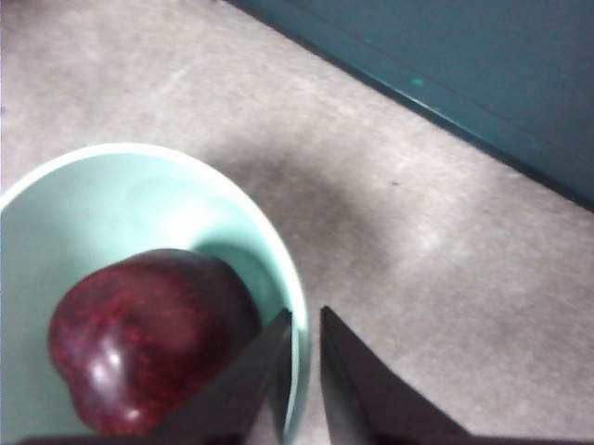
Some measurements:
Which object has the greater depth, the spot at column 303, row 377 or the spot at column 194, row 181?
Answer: the spot at column 194, row 181
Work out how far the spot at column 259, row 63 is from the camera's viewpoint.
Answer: 0.184 metres
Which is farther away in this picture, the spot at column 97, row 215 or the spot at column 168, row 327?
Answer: the spot at column 97, row 215
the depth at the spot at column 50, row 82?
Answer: 0.208 metres
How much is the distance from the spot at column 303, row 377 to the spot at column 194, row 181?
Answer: 0.071 metres
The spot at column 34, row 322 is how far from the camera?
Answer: 0.149 metres
